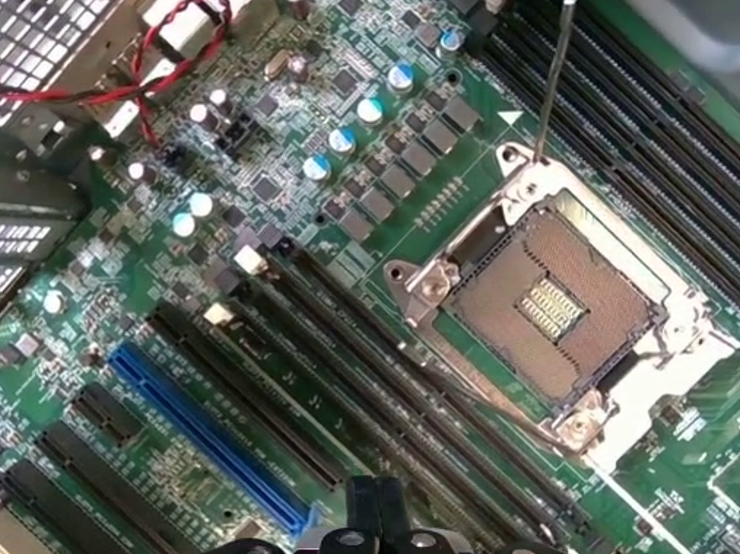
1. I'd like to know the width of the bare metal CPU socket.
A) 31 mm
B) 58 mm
B
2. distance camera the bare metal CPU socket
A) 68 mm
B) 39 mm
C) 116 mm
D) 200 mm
D
